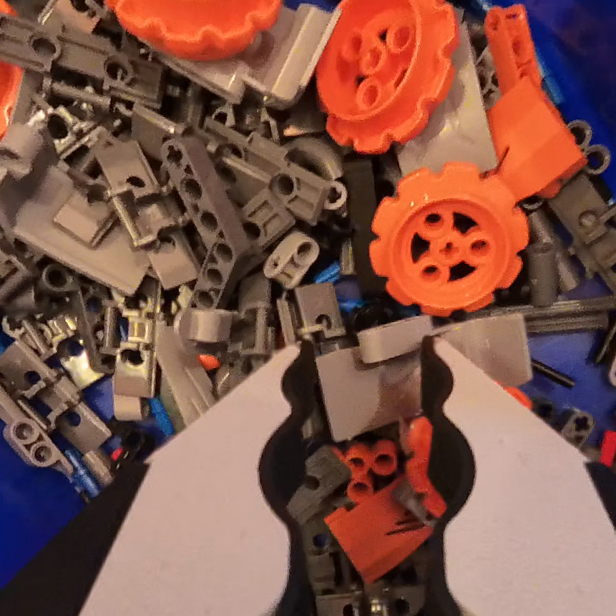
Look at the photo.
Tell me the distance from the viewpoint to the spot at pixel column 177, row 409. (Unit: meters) Close to 0.170 m.
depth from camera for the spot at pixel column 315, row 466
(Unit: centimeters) Roughly 15.4 cm from the viewpoint.
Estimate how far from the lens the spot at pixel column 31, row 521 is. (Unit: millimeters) Estimated at 158 mm.
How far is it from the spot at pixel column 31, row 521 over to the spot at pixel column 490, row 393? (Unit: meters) I get 0.129 m.
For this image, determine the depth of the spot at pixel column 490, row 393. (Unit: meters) About 0.106 m.
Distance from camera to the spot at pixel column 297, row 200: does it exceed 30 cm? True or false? false
